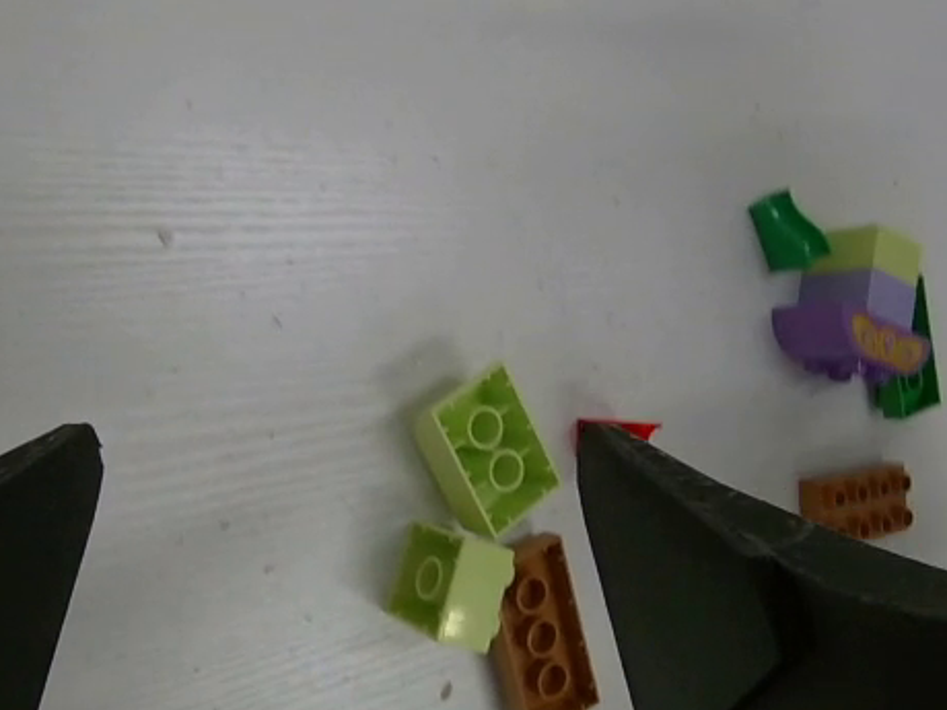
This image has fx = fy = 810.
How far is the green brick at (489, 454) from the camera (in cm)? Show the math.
Real size: about 3.5 cm
Endpoints: (436, 481), (534, 432)
Apparent size = sqrt((534 - 436)^2 + (481 - 432)^2) = 110 px
Distance = focal length * real size / apparent size = 810 * 3.5 / 110 = 25.8 cm
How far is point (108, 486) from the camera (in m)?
0.221
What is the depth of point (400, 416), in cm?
26.3
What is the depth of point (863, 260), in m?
0.328
